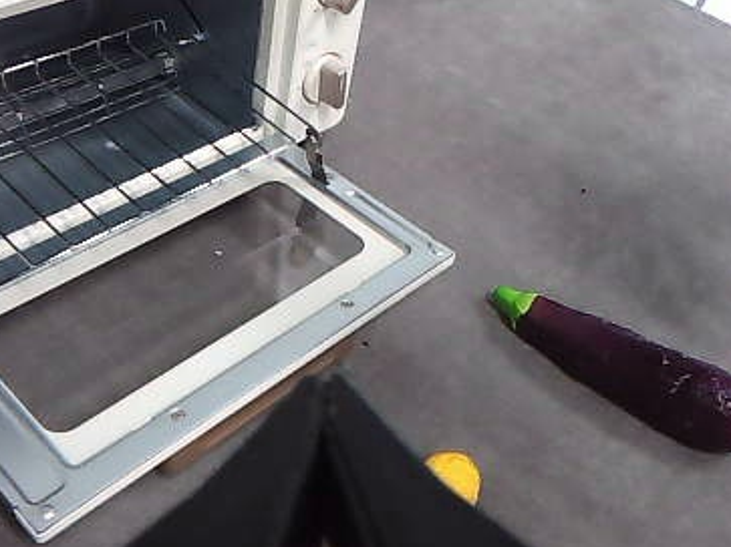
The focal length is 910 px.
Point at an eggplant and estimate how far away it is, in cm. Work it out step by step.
Location: (639, 369)
Opposite edges: (608, 400), (641, 335)
Span in the image = √((641 − 608)² + (400 − 335)²) = 73 px
Actual span ≈ 4.3 cm
Depth = focal length × actual span / span in the image = 910 × 4.3 / 73 = 53.6 cm
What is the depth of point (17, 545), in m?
0.439
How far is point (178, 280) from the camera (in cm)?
58.1
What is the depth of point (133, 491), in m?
0.468
